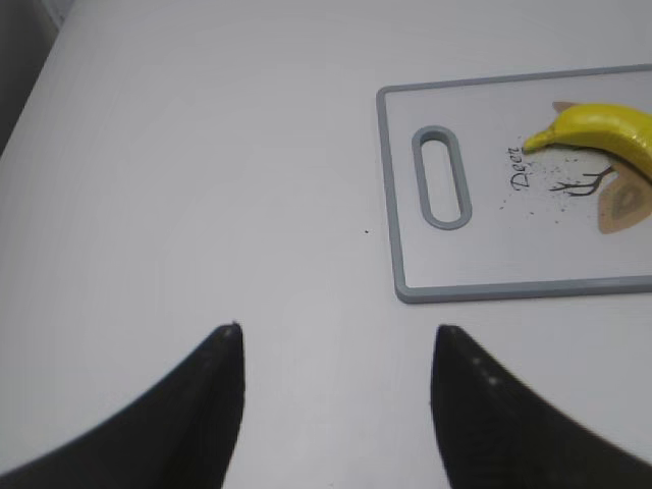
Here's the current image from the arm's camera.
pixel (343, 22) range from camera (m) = 0.569
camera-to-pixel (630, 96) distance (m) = 0.460
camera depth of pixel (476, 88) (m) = 0.487
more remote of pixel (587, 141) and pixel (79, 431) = pixel (587, 141)
